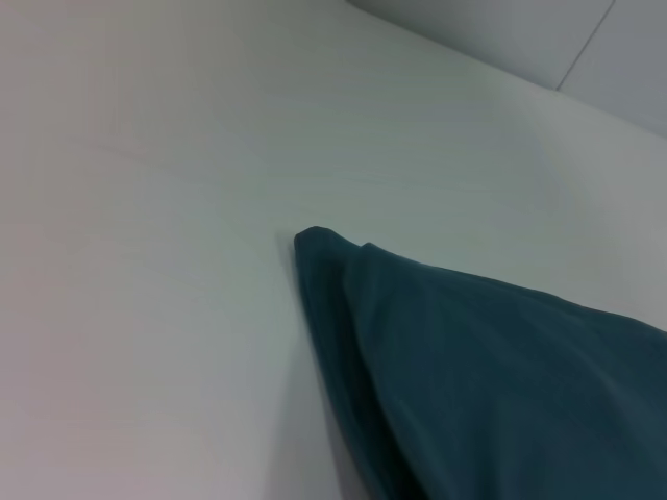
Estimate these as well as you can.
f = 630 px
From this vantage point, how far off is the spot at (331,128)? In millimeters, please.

507 mm.

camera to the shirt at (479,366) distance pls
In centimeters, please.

33.1 cm.

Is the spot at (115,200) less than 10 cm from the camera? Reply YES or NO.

NO.

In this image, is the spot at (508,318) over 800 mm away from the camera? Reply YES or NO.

NO.

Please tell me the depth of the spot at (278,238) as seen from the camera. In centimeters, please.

35.2 cm.

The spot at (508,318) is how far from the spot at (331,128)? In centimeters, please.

21.5 cm.

